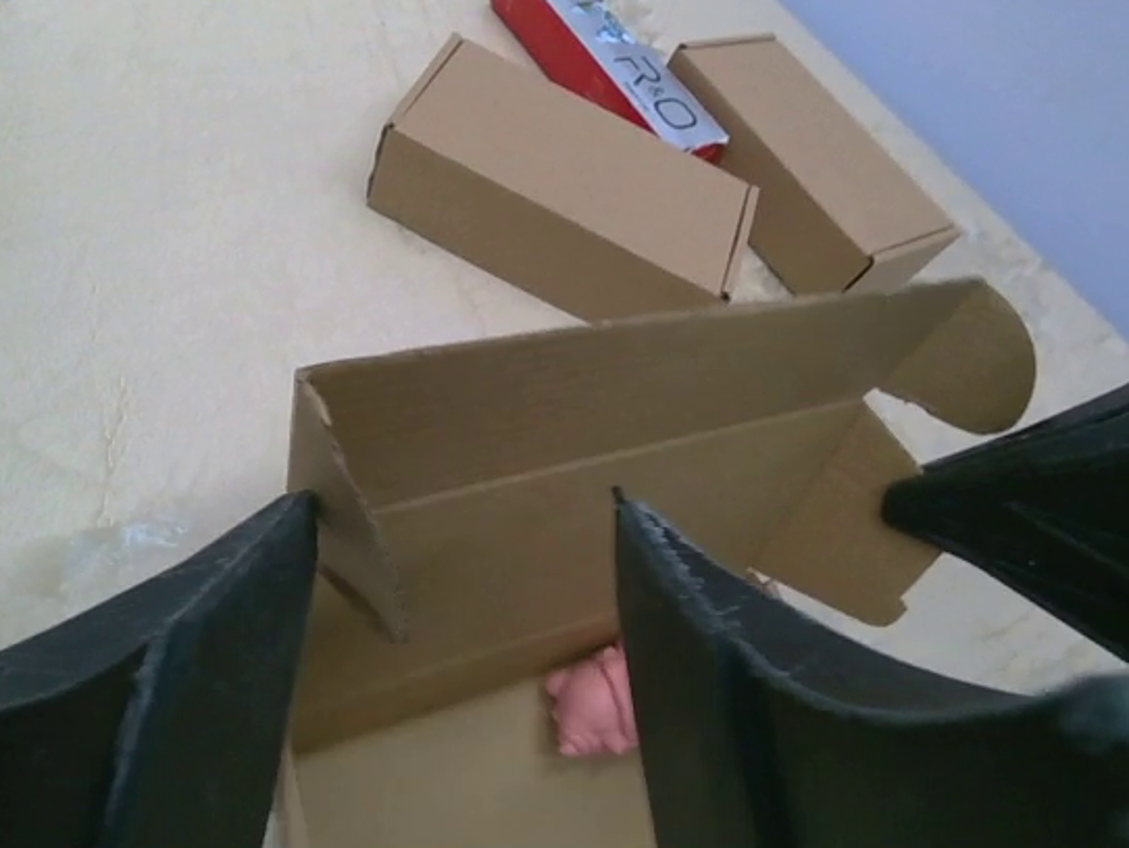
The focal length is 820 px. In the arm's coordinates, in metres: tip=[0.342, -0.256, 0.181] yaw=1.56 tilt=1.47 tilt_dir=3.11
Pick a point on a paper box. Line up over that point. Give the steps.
Paper box: pixel (465, 465)
Going straight down, the gripper lands at: (370, 693)
Error right in the image ≈ 0.002 m
Error up in the image ≈ 0.018 m
Image right, in the arm's axes = (cos(yaw), sin(yaw)) = (cos(1.56), sin(1.56)) = (0.011, 1.000)
Image up, in the arm's axes = (-sin(yaw), cos(yaw)) = (-1.000, 0.011)
Move = error right * image right + error up * image up = 0.002 * (0.011, 1.000) + 0.018 * (-1.000, 0.011) = (-0.018, 0.002) m
New position = tip + move = (0.342, -0.256) + (-0.018, 0.002) = (0.324, -0.254) m
Distance to move = sqrt((-0.018)^2 + 0.002^2) = 0.018 m
Already lined up (within 0.02 m)? 0.018 < 0.02, so yes
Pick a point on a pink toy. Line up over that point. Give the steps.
Pink toy: pixel (590, 690)
Going straight down, the gripper lands at: (370, 693)
Error right in the image ≈ 0.081 m
Error up in the image ≈ 0.014 m
Image right, in the arm's axes = (cos(yaw), sin(yaw)) = (cos(1.56), sin(1.56)) = (0.011, 1.000)
Image up, in the arm's axes = (-sin(yaw), cos(yaw)) = (-1.000, 0.011)
Move = error right * image right + error up * image up = 0.081 * (0.011, 1.000) + 0.014 * (-1.000, 0.011) = (-0.013, 0.081) m
New position = tip + move = (0.342, -0.256) + (-0.013, 0.081) = (0.329, -0.175) m
Distance to move = sqrt((-0.013)^2 + 0.081^2) = 0.082 m
Already lined up (within 0.02 m)? 0.082 >= 0.02, so no
